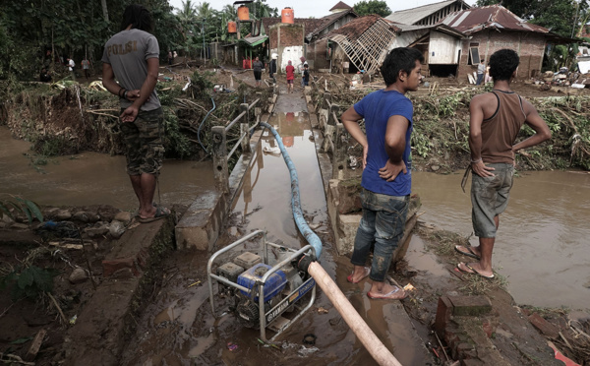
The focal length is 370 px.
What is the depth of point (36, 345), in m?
2.397
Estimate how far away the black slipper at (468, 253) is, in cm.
395.9
